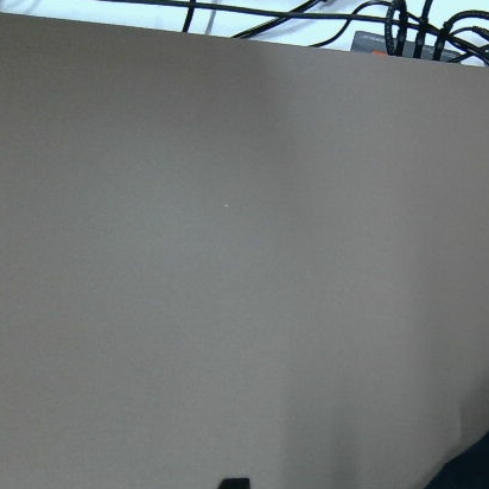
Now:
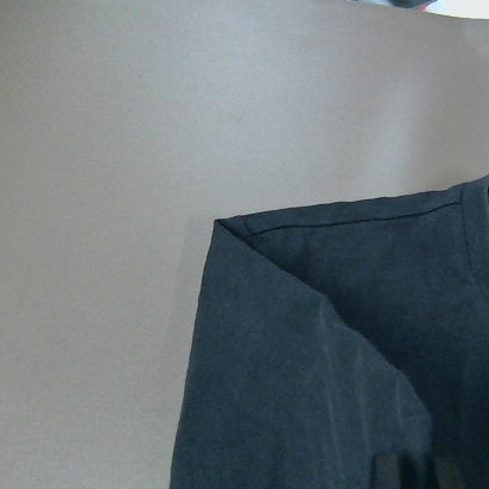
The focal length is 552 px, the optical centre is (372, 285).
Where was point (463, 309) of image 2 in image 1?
out of view
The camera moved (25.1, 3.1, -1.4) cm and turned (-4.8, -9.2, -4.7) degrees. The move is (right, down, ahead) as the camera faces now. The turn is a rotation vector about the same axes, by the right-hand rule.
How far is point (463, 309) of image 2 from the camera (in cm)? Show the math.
Same point in image 1: out of view, so can't triangulate
Estimated depth ~ 27.5 cm
